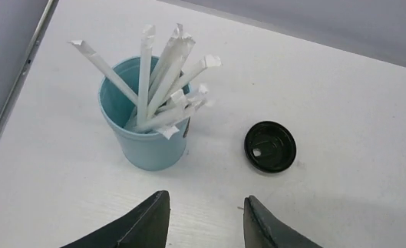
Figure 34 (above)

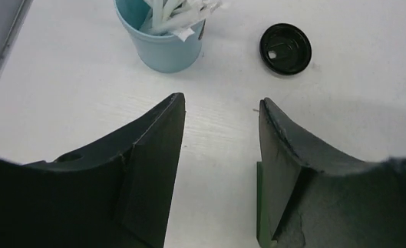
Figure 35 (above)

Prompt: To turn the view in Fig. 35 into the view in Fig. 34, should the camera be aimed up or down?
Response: up

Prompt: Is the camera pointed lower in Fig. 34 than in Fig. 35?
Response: no

